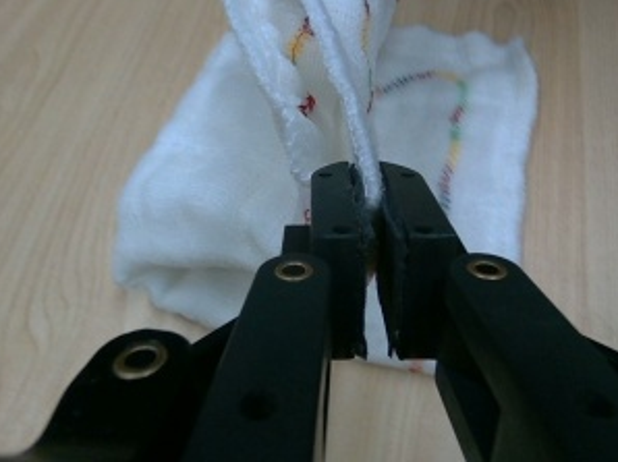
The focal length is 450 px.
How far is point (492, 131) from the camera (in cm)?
19.2
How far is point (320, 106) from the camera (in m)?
0.10
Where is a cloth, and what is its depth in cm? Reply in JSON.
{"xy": [326, 88], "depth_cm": 10.3}
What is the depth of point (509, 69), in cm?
20.7
